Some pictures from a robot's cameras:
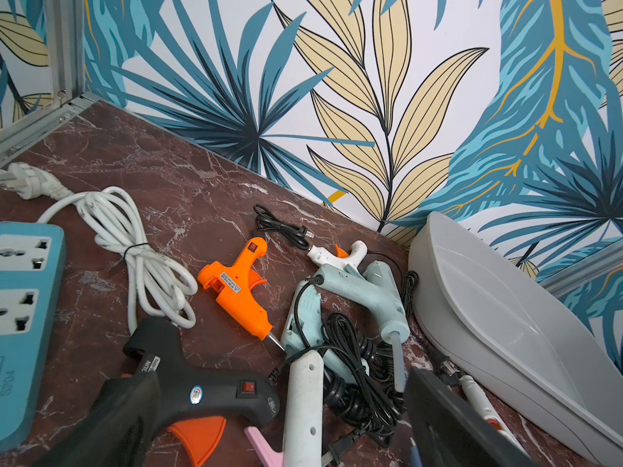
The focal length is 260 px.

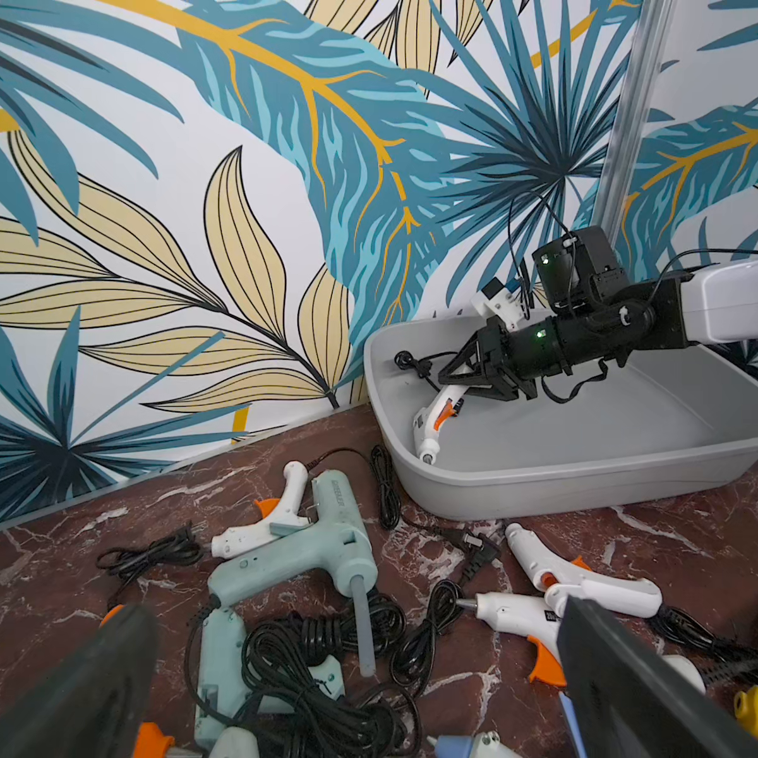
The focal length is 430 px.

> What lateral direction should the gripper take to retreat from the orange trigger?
left
